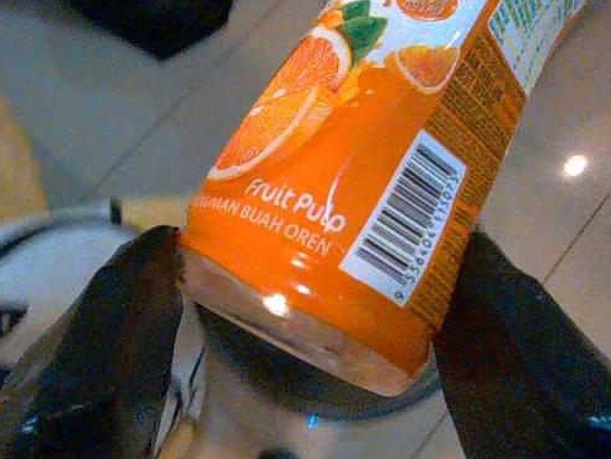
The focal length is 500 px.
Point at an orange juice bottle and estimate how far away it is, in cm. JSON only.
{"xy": [421, 119], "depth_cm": 8.5}
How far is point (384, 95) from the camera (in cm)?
8.5
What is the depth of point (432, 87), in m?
0.087
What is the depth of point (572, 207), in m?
0.642
